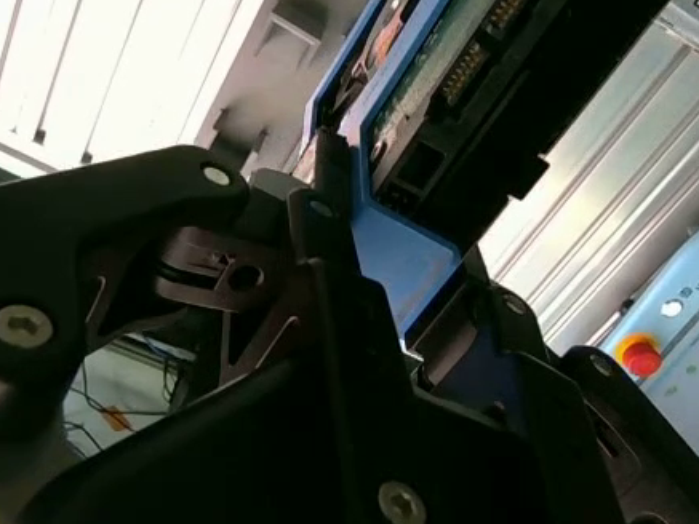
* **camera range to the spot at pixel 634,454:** 11 centimetres
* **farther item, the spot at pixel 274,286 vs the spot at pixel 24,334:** the spot at pixel 274,286
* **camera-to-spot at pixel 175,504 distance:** 6 centimetres
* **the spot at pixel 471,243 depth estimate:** 14 centimetres
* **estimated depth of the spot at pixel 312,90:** 47 centimetres
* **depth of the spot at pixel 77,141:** 50 centimetres
